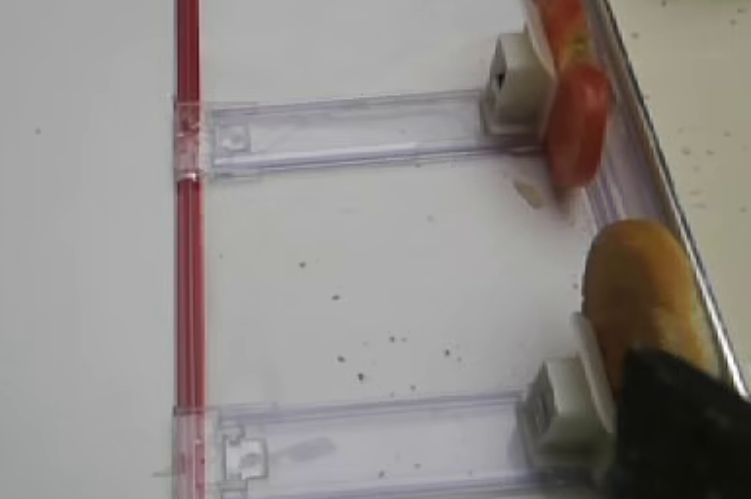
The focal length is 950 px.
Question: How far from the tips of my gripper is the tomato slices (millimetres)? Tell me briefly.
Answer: 262 millimetres, roughly.

